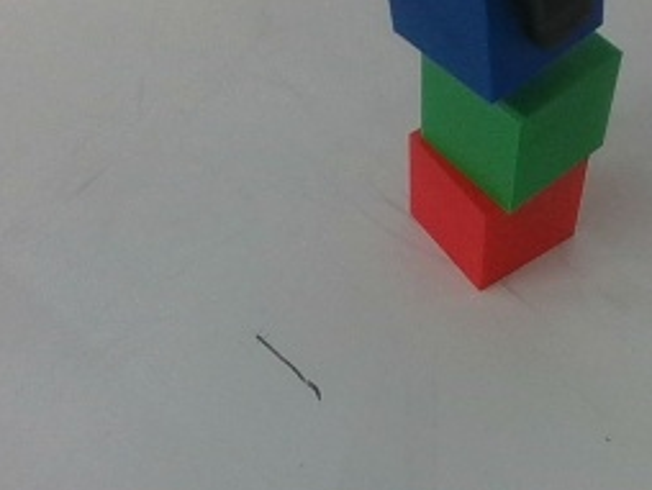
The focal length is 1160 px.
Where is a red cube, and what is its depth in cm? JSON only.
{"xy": [489, 239], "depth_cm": 44.6}
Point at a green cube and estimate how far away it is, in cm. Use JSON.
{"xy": [517, 139], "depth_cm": 39.5}
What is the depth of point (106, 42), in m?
0.54
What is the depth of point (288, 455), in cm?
43.8
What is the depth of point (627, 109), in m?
0.52
